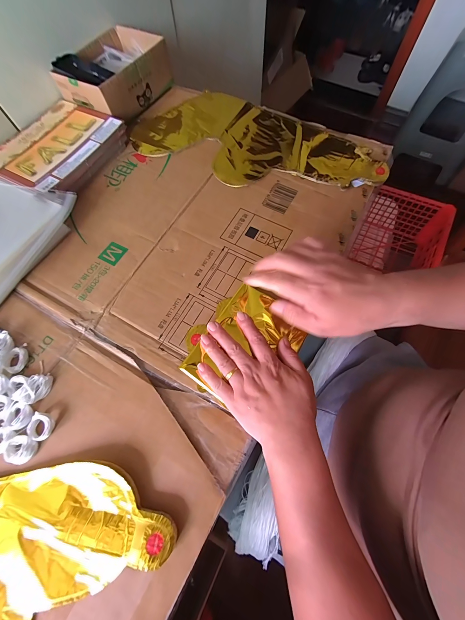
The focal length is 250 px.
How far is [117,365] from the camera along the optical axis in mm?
307

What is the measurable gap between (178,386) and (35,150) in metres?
0.48

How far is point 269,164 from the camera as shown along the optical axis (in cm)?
42.4

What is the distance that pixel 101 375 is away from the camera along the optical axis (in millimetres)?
302

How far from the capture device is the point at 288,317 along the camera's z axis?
0.859 ft

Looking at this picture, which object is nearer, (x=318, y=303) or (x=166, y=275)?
(x=318, y=303)

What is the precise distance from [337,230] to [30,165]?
0.51 meters

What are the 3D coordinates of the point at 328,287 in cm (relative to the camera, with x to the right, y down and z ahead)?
(8.9, -2.0, 22.9)

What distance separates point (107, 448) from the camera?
273mm

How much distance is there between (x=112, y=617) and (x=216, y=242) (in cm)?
41.4

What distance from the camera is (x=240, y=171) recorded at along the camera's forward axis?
41.5 centimetres

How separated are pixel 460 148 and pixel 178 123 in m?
1.66

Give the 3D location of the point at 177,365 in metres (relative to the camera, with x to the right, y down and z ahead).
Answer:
(-0.068, 0.069, 0.306)

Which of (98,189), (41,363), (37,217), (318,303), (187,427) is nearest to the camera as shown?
(318,303)

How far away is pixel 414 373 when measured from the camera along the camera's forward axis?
32.3cm

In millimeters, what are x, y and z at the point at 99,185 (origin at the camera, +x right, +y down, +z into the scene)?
(-230, -215, 430)

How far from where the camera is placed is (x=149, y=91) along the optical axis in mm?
492

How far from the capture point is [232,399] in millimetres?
273

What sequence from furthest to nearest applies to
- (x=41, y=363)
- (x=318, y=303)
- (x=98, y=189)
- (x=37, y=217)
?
(x=98, y=189), (x=37, y=217), (x=41, y=363), (x=318, y=303)

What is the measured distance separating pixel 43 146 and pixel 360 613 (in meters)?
0.70

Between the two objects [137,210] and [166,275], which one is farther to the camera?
[137,210]

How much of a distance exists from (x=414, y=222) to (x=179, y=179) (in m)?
0.77

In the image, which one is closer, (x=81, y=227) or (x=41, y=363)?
(x=41, y=363)
